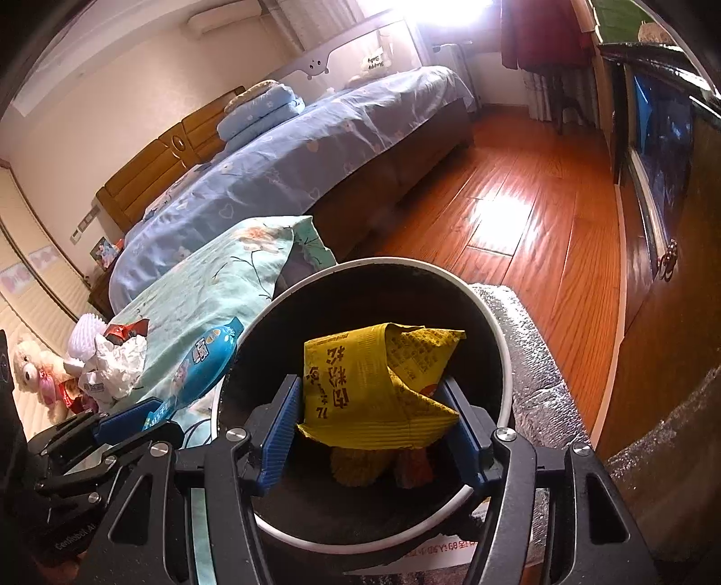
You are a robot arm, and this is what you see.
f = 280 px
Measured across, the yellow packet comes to 1.9 inches.
